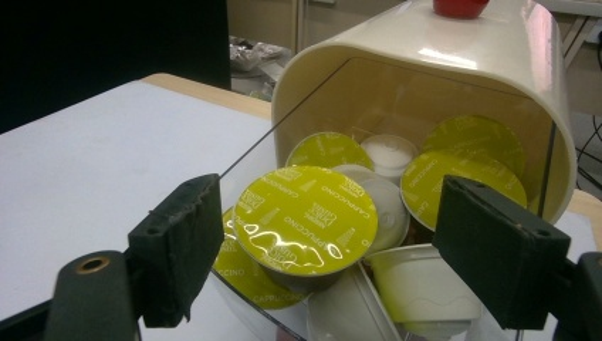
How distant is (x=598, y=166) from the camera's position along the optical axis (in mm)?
1542

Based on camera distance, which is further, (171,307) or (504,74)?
(504,74)

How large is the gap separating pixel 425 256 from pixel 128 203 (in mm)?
319

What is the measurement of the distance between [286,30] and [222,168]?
4.908 ft

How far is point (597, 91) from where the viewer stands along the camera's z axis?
4.005ft

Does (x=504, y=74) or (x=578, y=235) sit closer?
(x=504, y=74)

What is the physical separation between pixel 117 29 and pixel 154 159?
2.205ft

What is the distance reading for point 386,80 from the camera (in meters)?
0.275

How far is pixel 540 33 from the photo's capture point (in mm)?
147

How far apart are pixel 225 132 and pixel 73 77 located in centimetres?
60.6

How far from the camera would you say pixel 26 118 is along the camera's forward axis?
0.715 m

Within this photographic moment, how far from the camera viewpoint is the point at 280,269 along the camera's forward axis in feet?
0.320

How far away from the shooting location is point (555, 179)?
0.111m

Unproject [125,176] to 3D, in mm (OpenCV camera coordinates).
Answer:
(-210, 6, 369)

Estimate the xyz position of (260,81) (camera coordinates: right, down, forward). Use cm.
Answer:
(-25.6, -58.8, 201.6)

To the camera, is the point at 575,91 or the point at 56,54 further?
the point at 575,91

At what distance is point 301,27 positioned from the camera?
1.605 m

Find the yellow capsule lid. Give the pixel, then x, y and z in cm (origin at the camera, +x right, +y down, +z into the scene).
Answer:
(305, 216), at (0.2, 1.6, 11.2)
